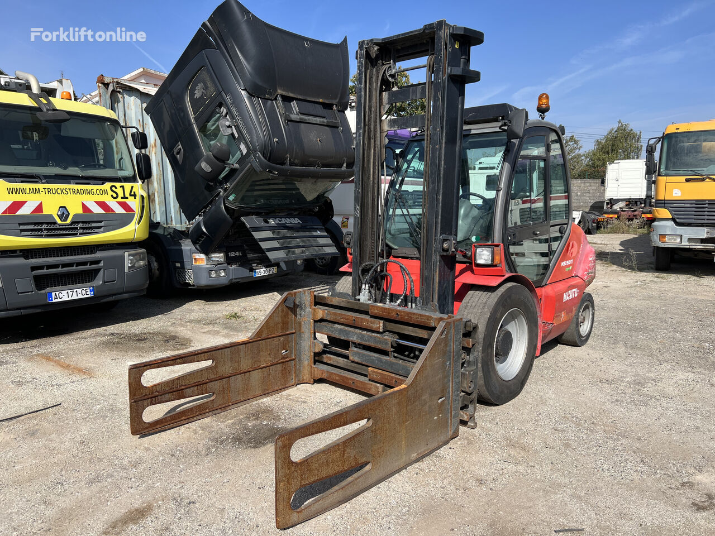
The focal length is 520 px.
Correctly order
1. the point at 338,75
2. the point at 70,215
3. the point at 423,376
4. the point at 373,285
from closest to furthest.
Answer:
1. the point at 423,376
2. the point at 373,285
3. the point at 70,215
4. the point at 338,75

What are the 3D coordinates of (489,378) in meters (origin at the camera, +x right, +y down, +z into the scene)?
(0.93, 0.78, 3.67)

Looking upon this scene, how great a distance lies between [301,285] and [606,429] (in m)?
6.12

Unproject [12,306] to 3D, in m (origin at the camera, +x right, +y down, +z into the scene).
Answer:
(-3.64, 0.40, 5.48)

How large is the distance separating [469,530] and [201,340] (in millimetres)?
4030

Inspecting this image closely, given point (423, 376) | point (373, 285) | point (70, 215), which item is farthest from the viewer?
point (70, 215)

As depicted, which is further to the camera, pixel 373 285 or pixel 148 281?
pixel 148 281

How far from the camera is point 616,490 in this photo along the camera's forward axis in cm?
289

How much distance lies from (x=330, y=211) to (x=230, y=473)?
588 centimetres

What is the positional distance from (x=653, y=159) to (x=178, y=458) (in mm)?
10553

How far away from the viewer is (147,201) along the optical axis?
6.85 meters

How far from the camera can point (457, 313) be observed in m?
3.72

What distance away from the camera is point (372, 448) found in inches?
107

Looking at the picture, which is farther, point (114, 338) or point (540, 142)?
point (114, 338)

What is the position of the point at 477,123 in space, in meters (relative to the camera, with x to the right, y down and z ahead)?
(1.00, -1.20, 4.29)

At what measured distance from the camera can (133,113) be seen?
332 inches

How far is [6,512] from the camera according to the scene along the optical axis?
8.82ft

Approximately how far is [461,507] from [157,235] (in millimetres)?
6558

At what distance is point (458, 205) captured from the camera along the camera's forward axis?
3.90m

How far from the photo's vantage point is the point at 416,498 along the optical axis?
278 centimetres

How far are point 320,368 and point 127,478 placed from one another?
1.57 m

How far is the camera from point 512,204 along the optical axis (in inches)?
162
